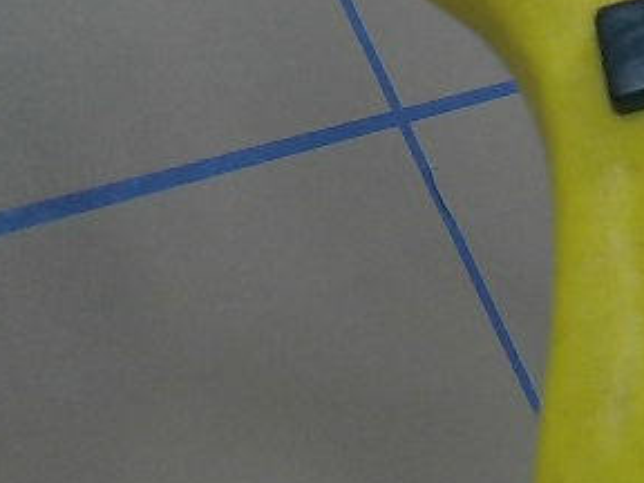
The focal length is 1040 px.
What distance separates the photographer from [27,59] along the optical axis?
0.515m

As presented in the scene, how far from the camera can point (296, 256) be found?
56.8cm

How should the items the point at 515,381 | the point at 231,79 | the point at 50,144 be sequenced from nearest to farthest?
the point at 50,144, the point at 231,79, the point at 515,381

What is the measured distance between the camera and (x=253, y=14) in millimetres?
614

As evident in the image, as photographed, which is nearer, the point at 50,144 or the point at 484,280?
the point at 50,144

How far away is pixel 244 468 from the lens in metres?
0.500

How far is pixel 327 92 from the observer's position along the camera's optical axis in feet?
2.061

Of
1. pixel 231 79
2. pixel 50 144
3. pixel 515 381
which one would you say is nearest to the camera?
pixel 50 144

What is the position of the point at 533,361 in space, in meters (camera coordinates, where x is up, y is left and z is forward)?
(-0.077, -0.136, 0.658)

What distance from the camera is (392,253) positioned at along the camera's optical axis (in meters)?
0.614

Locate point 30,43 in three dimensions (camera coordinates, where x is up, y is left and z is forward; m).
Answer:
(0.091, 0.135, 0.519)

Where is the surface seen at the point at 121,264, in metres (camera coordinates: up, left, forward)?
(-0.012, 0.093, 0.503)

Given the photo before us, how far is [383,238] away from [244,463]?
6.81 inches

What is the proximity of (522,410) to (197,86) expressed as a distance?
0.892 feet

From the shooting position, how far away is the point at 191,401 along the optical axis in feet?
1.631

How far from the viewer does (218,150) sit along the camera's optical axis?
22.18 inches

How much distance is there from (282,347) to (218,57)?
165 mm

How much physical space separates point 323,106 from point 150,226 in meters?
0.151

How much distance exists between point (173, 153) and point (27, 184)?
81 mm

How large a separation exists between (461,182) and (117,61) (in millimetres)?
236

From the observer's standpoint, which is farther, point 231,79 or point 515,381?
point 515,381

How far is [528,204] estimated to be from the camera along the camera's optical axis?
71.0cm
